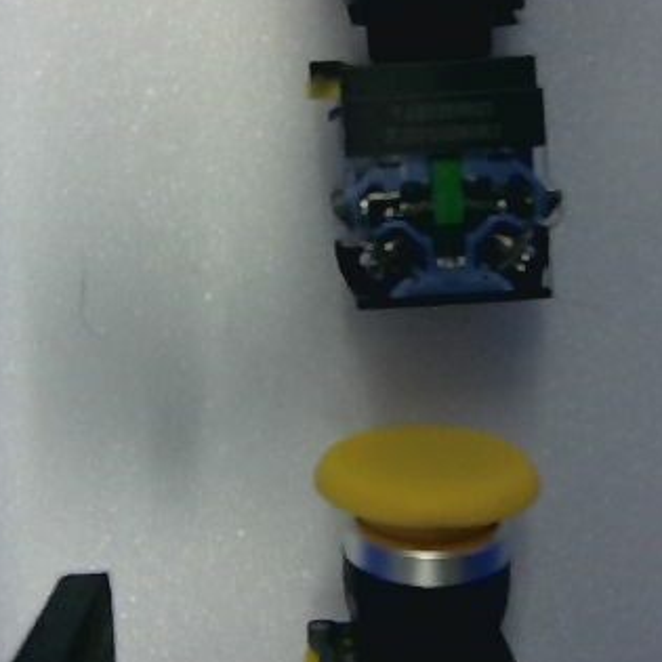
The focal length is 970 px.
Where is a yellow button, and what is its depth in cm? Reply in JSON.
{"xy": [408, 476], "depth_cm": 17.1}
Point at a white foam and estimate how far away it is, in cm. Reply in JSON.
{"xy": [164, 349], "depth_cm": 18.9}
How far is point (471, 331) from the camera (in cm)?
18.9
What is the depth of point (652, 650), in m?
0.194
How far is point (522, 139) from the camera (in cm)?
15.4
